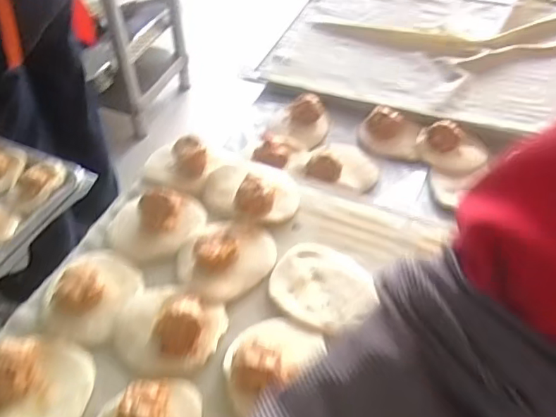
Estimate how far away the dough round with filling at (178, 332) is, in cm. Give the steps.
Endpoints: (115, 330), (226, 330)
Real span ≈ 9.7 cm
Span in the image = 226 − 115 = 111 px
Focal length ≈ 530 px
Distance = focal length × real span ÷ span in the image = 530 × 9.7 ÷ 111 = 46.3 cm
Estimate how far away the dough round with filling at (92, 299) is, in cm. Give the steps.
Endpoints: (117, 254), (62, 336)
Real span ≈ 9.1 cm
Span in the image = √((117 − 62)² + (336 − 254)²) = 99 px
Distance = focal length × real span ÷ span in the image = 530 × 9.1 ÷ 99 = 48.7 cm
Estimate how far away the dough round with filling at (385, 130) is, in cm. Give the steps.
Endpoints: (357, 132), (420, 132)
Real span ≈ 8.5 cm
Span in the image = 420 − 357 = 63 px
Distance = focal length × real span ÷ span in the image = 530 × 8.5 ÷ 63 = 71.5 cm
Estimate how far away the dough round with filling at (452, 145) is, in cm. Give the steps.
Endpoints: (424, 128), (477, 171)
Real span ≈ 9.1 cm
Span in the image = √((477 − 424)² + (171 − 128)²) = 68 px
Distance = focal length × real span ÷ span in the image = 530 × 9.1 ÷ 68 = 70.9 cm
